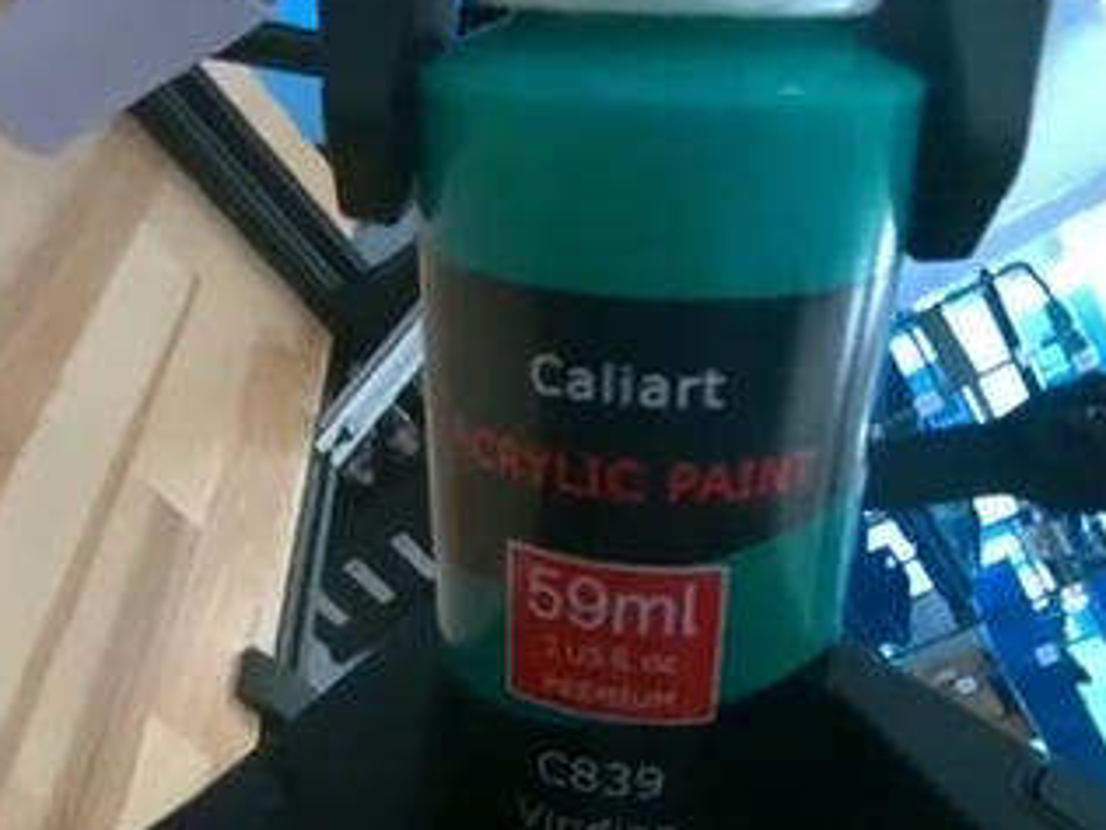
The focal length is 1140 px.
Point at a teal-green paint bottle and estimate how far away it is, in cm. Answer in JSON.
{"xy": [670, 169], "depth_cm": 6.7}
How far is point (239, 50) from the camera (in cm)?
59.2
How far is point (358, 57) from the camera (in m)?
0.072
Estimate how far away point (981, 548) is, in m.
4.762
